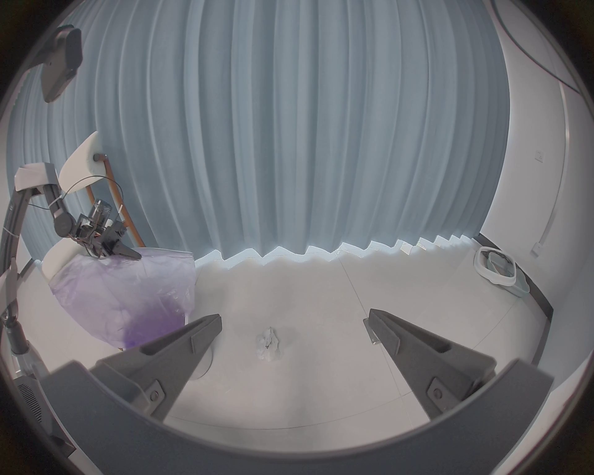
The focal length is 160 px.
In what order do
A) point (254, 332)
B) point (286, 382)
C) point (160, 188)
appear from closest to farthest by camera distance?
point (286, 382) → point (254, 332) → point (160, 188)

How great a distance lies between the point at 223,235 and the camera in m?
0.757

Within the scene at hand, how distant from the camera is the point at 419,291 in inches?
24.49

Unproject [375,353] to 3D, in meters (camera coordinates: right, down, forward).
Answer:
(0.273, 0.398, 0.446)

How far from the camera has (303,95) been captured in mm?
456

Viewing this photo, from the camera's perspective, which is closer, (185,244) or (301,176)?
(301,176)

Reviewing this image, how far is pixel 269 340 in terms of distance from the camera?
46.2 centimetres

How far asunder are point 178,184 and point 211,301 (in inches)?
21.59

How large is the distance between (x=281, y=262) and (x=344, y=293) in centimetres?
35.5

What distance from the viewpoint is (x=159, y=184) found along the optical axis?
2.006 feet

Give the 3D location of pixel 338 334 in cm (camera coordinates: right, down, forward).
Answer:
(15.5, 35.1, 52.1)

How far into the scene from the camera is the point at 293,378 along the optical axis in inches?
15.97

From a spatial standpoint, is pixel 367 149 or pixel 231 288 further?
pixel 231 288

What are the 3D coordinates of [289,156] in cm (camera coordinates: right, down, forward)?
(-3.1, -33.6, 61.4)

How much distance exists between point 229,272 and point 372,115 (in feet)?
3.220

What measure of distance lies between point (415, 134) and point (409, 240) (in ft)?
1.953

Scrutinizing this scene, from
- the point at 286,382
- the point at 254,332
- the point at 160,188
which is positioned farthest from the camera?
the point at 160,188

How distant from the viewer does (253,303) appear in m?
0.643

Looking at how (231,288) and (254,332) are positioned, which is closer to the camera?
(254,332)

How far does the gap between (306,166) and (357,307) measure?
608 mm

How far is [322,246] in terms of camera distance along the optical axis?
2.826ft

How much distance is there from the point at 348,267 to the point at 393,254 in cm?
30.2

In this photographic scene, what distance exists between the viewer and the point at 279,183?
2.286 ft
